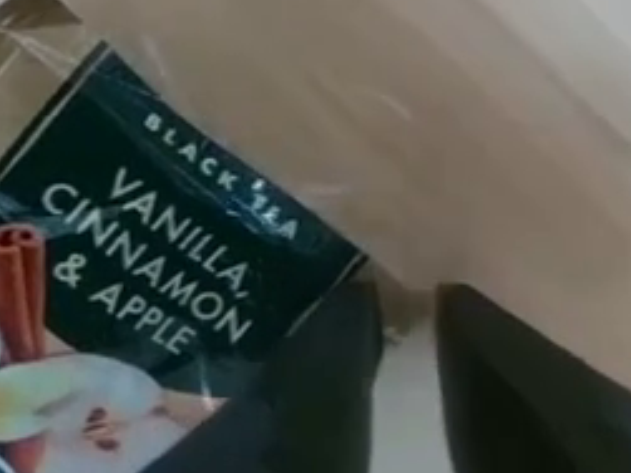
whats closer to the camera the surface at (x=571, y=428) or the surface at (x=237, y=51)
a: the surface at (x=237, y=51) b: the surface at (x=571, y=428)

b

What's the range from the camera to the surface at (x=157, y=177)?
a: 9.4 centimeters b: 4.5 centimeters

a

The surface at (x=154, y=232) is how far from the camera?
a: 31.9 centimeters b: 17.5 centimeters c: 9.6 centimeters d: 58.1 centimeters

c

